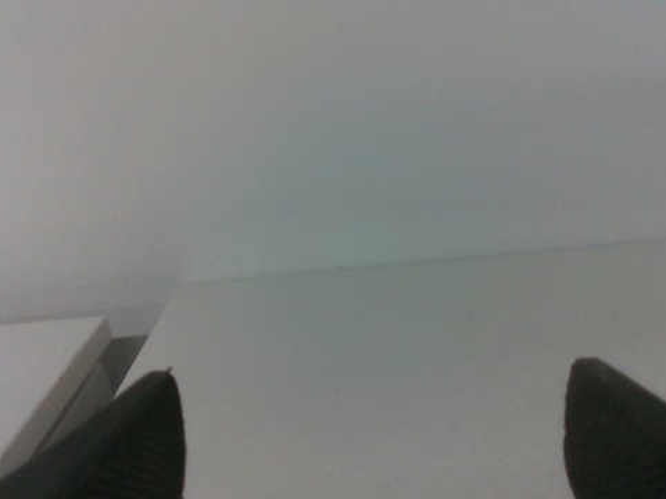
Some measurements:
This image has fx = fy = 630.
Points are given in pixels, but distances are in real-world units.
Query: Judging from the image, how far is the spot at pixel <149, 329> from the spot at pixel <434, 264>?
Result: Just about 32.3 cm.
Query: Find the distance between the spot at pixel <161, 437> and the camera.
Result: The depth is 10.9 cm.
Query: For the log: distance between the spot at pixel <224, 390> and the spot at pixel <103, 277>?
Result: About 27.1 cm.
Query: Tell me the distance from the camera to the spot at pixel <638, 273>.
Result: Its depth is about 57.2 cm.
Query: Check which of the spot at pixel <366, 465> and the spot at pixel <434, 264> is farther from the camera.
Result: Looks like the spot at pixel <434, 264>.
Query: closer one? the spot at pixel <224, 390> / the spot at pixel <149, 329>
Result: The spot at pixel <224, 390> is nearer.
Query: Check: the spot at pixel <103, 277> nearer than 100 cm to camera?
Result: Yes
